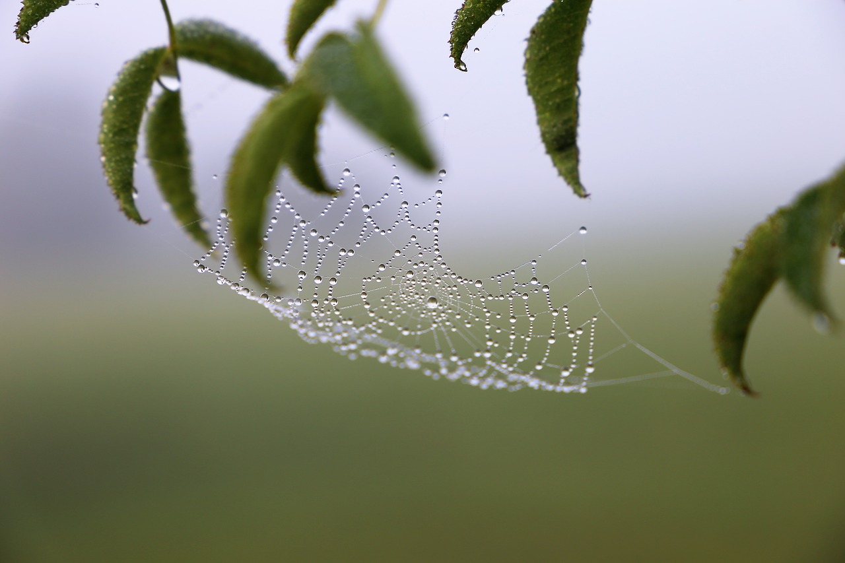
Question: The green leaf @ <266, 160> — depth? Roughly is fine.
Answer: 0.14 m

